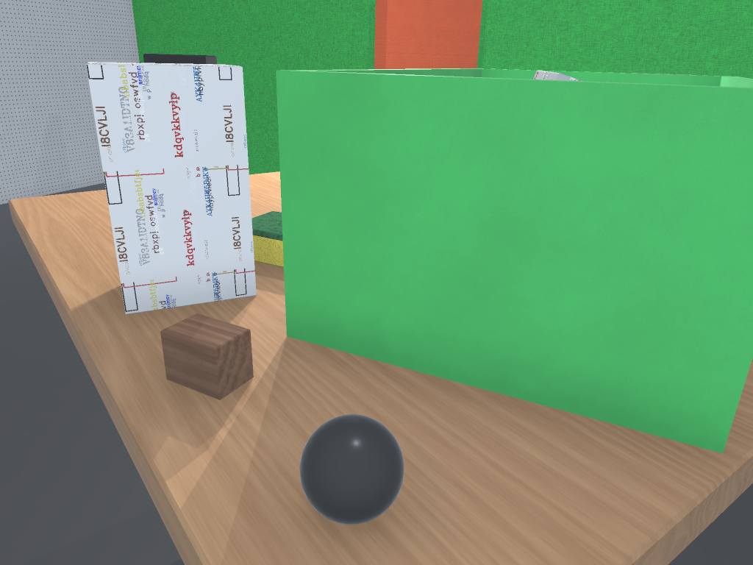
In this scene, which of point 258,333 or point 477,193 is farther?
point 258,333

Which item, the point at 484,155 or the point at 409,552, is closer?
the point at 409,552

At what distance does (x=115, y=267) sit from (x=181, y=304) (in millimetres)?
117

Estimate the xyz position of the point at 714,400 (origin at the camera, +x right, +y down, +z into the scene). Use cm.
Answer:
(16.4, 5.7, 27.0)

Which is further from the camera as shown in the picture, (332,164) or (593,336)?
(332,164)

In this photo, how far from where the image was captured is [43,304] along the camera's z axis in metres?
1.90

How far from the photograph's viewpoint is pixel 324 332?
0.36 metres

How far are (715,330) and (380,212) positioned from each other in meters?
0.18

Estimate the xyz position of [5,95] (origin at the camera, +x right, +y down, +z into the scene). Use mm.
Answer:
(-2013, -1015, 3025)

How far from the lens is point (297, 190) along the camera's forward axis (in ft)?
1.11

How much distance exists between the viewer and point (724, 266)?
0.819 ft

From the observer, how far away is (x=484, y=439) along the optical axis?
0.926ft

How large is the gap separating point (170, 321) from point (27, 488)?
38.05 inches

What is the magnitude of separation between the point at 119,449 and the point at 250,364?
41.92 inches

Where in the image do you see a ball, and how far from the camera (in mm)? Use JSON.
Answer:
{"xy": [351, 469], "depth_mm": 209}

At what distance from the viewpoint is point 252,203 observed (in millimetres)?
721

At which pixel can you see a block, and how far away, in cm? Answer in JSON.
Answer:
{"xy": [207, 355], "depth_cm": 30.0}

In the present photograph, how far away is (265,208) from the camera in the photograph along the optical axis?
0.70 metres

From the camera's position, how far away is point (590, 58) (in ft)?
8.54
